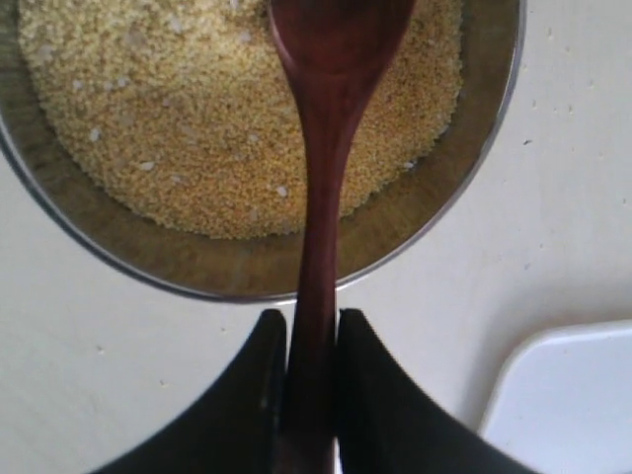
Kindly provide the distance between the spot at pixel (253, 115) and the spot at pixel (476, 198).
A) 5.5 inches B) 11.1 inches
Answer:
A
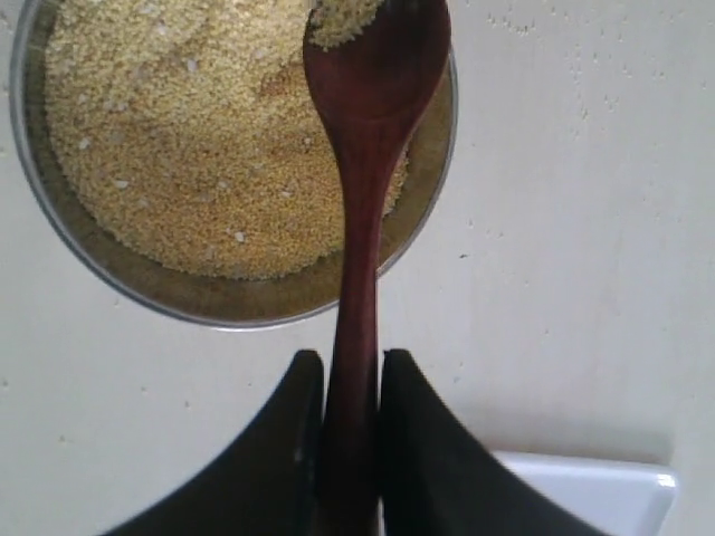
Kindly provide the distance between the spot at pixel (553, 50) and the spot at pixel (205, 88).
A) 14.4 inches B) 7.7 inches
Answer:
B
